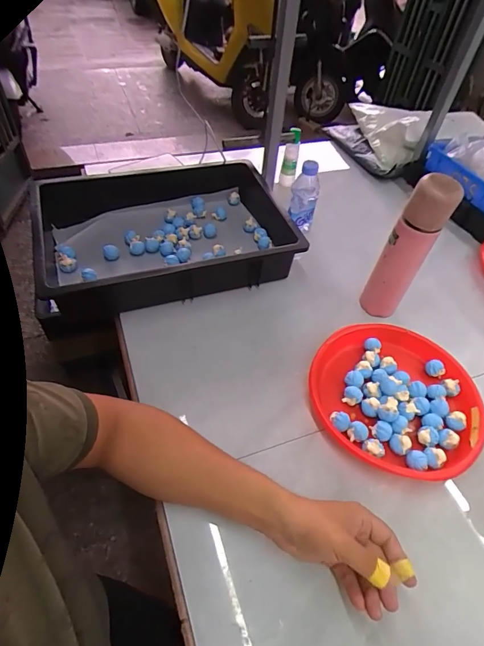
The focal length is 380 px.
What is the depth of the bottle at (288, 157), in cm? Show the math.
Opposite edges: (297, 127), (285, 187)
Real size ≈ 14.6 cm
Size in the image = √((297 − 285)² + (187 − 127)²) = 61 px
Distance = focal length × real size ÷ size in the image = 380 × 14.6 ÷ 61 = 91.0 cm
